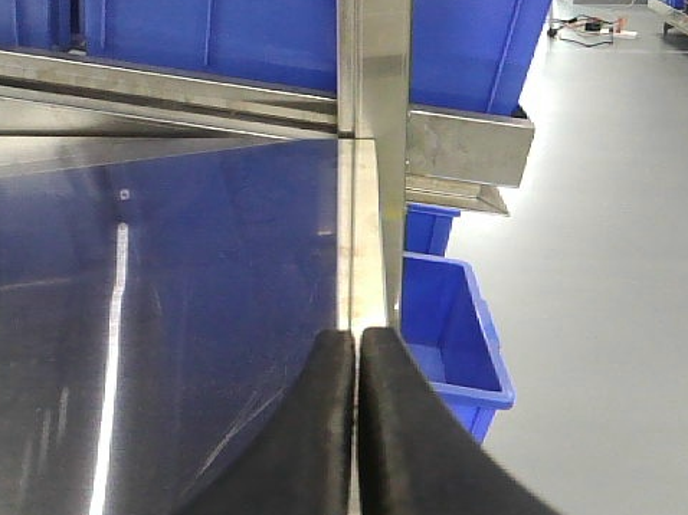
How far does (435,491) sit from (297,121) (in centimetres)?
62.3

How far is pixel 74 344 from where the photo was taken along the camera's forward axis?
1.195ft

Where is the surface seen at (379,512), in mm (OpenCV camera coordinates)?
(4, 30, 87)

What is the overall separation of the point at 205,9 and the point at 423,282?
79.7cm

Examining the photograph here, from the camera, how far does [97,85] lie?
666mm

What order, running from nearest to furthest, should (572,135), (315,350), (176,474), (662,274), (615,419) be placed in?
(315,350)
(176,474)
(615,419)
(662,274)
(572,135)

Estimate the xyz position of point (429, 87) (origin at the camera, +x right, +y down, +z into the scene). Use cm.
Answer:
(8.6, -17.2, 70.4)

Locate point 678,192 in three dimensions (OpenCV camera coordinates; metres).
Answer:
(1.105, -0.217, 2.338)

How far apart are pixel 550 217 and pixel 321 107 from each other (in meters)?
1.637

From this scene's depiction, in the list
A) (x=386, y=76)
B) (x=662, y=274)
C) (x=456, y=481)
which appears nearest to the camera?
(x=456, y=481)

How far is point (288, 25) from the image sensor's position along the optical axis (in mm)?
676

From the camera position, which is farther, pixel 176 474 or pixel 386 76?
pixel 386 76

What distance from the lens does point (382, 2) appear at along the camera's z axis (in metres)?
0.577

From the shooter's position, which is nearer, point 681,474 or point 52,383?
point 52,383

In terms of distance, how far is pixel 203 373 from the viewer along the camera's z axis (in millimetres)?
344

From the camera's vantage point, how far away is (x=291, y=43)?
0.685 meters

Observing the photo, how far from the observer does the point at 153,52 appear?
696mm

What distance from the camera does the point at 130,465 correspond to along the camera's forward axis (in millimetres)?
293

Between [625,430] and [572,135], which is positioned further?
[572,135]

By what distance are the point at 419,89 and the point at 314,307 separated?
375 mm

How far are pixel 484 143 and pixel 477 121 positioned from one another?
2.4 centimetres

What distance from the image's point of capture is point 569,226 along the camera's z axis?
2.113 m

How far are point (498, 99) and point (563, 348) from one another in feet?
3.353
